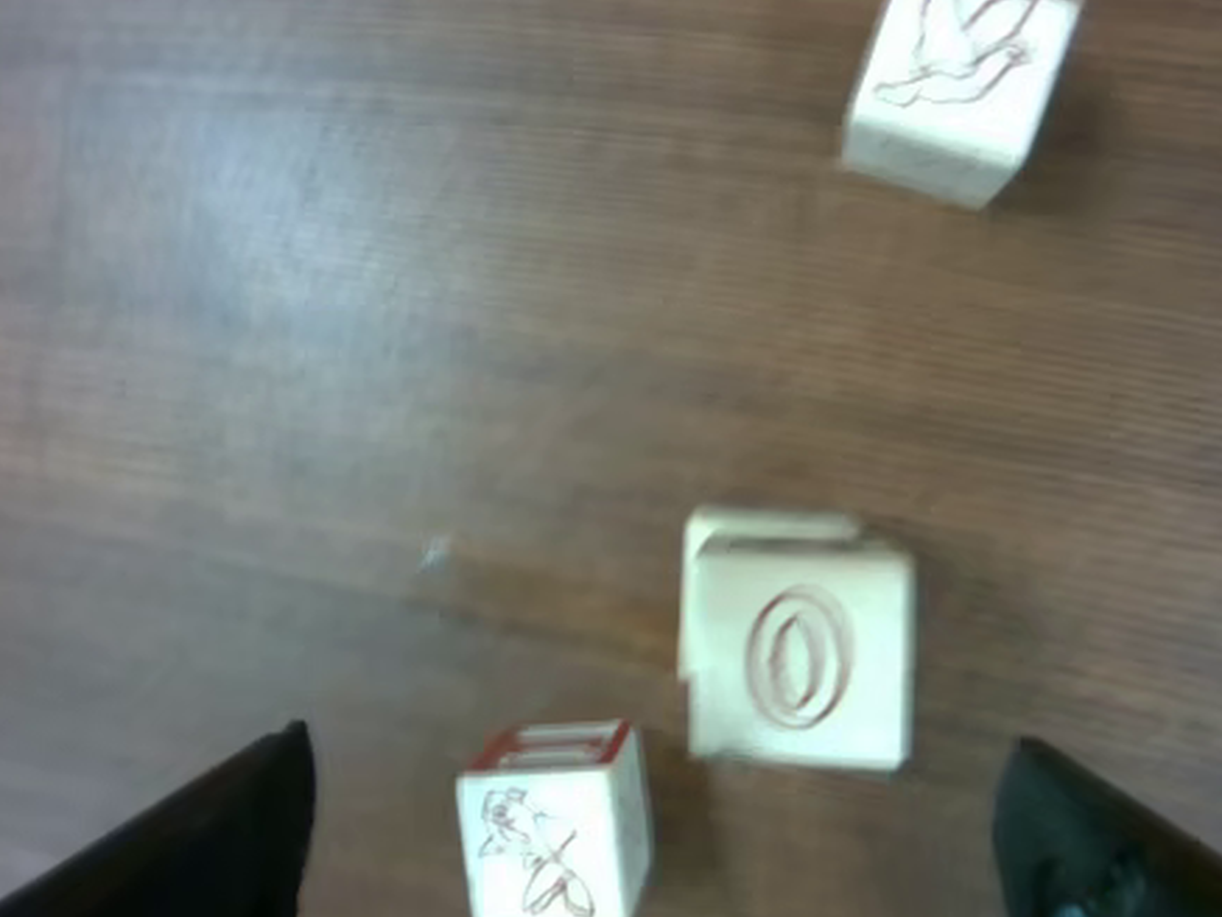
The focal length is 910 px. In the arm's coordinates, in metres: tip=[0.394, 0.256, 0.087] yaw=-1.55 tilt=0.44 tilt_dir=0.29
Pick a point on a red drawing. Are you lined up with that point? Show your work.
Red drawing: at (803, 647)
Spot straight below the gripper: (687, 683)
Gap right in the picture ~ 0.017 m
Gap up in the picture ~ 0.006 m
Picture right, in the arm's axes = (cos(yaw), sin(yaw)) = (cos(-1.55), sin(-1.55)) = (0.021, -1.000)
Picture up, in the arm's axes = (-sin(yaw), cos(yaw)) = (1.000, 0.021)
Move = gap right * picture right + gap up * picture up = 0.017 * (0.021, -1.000) + 0.006 * (1.000, 0.021) = (0.006, -0.017) m
Goal = tip + move = (0.394, 0.256) + (0.006, -0.017) = (0.400, 0.239) m
Length of the move = sqrt(0.006**2 + (-0.017)**2) = 0.018 m
Lined up (within 0.02 m)? 0.018 < 0.02, so yes
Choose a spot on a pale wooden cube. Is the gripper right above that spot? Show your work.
Pale wooden cube: at (977, 18)
Spot straight below the gripper: (687, 683)
Gap right in the picture ~ 0.046 m
Gap up in the picture ~ 0.107 m
Picture right, in the arm's axes = (cos(yaw), sin(yaw)) = (cos(-1.55), sin(-1.55)) = (0.021, -1.000)
Picture up, in the arm's axes = (-sin(yaw), cos(yaw)) = (1.000, 0.021)
Move = gap right * picture right + gap up * picture up = 0.046 * (0.021, -1.000) + 0.107 * (1.000, 0.021) = (0.108, -0.044) m
Goal = tip + move = (0.394, 0.256) + (0.108, -0.044) = (0.502, 0.212) m
Length of the move = sqrt(0.108**2 + (-0.044)**2) = 0.117 m
Lined up (within 0.02 m)? 0.117 >= 0.02, so no
